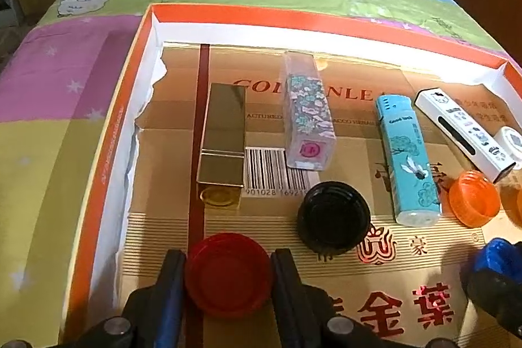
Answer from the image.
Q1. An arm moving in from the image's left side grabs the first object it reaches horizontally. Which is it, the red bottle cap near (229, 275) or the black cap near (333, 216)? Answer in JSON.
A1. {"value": "the red bottle cap"}

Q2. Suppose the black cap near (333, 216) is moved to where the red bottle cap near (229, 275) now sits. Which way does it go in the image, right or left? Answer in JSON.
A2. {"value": "left"}

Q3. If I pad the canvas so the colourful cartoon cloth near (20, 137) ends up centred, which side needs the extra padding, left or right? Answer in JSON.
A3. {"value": "left"}

